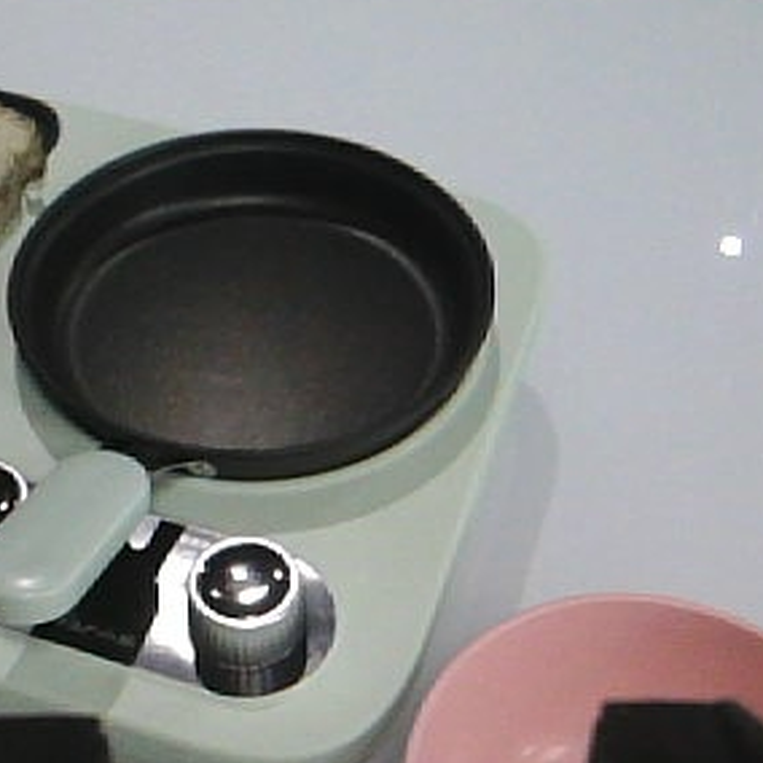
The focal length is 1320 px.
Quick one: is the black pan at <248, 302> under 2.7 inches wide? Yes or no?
No.
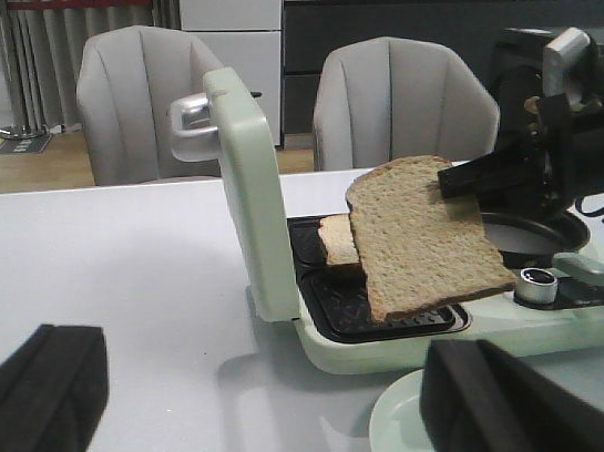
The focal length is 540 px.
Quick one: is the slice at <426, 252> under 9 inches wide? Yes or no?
Yes.
